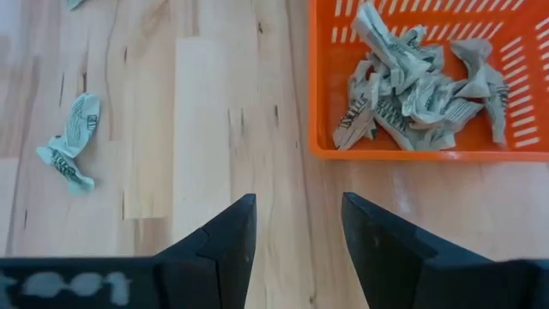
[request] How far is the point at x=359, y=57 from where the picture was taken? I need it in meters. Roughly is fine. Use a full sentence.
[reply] The point at x=359, y=57 sits 0.21 meters from the camera.
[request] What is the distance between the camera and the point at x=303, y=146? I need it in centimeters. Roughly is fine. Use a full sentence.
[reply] The distance from the camera to the point at x=303, y=146 is 21 centimeters.
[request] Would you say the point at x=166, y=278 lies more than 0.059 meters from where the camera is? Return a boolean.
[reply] false
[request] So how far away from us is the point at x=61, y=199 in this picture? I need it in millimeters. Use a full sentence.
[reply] Seen from the camera, the point at x=61, y=199 lies at a depth of 213 millimeters.
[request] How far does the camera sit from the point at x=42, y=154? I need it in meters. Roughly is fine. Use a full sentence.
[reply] Seen from the camera, the point at x=42, y=154 lies at a depth of 0.21 meters.
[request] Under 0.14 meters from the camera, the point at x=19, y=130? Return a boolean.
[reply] false
